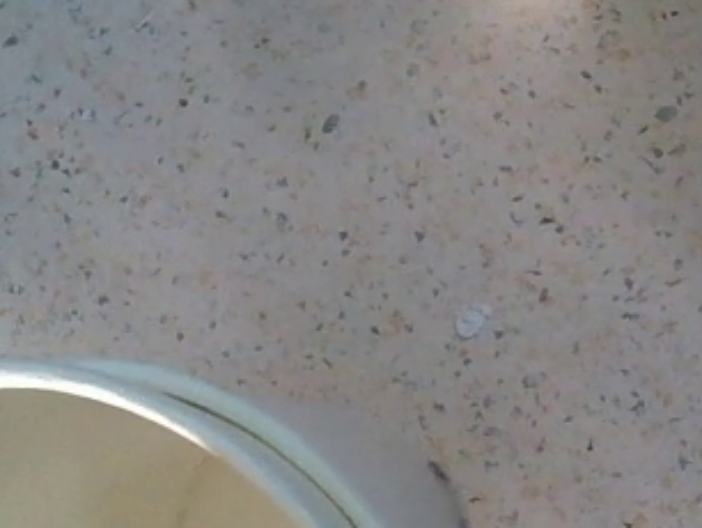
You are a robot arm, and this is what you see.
(1) What distance separates the point at (x=42, y=487) from the camera, in inches? Number only.
Solution: 5.4
(2) How far into the scene is the point at (x=622, y=129), counting from the camera, in inches? Number only.
Solution: 8.9
(3) Quick one: depth of the point at (x=469, y=499), in inches? Number only.
Solution: 8.8
(4) how far the point at (x=65, y=251) from the point at (x=469, y=499)
(Unit: inches) Number only.
Solution: 5.1
(5) Depth estimate for the point at (x=306, y=487), please. (Unit: inches) Number only.
Solution: 3.5
(6) Checking: how far is the point at (x=237, y=60) from the point at (x=42, y=487), in inches? Number only.
Solution: 5.6
(7) Is it more than 14 inches from the camera to the point at (x=700, y=120)?
Solution: No.
